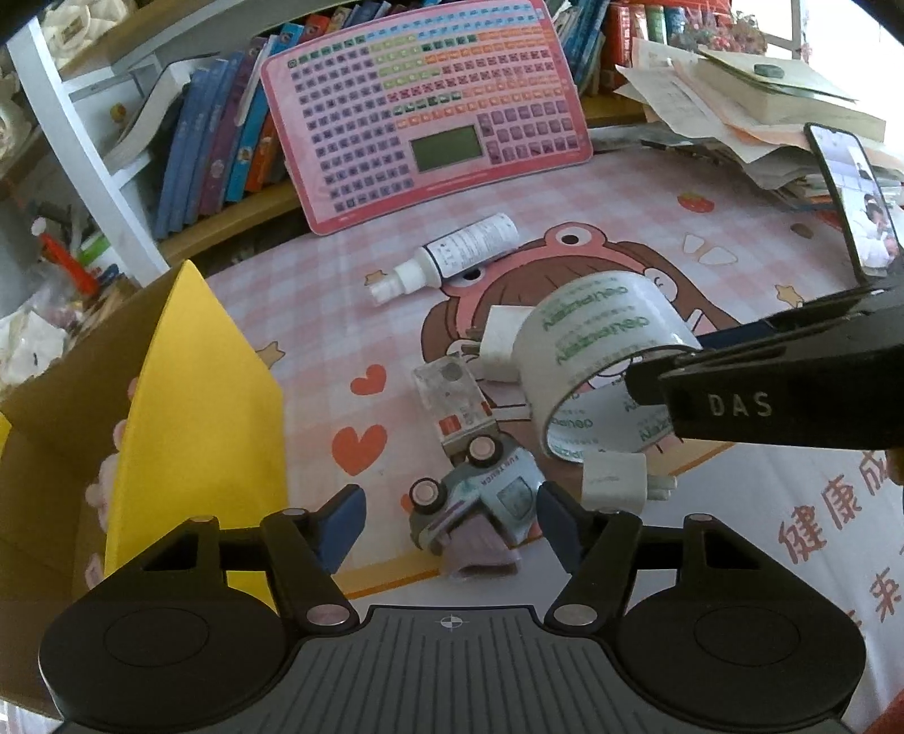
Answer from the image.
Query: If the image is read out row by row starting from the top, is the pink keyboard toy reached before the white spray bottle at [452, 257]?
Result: Yes.
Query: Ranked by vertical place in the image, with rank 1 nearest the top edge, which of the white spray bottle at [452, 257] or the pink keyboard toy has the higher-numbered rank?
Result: The white spray bottle.
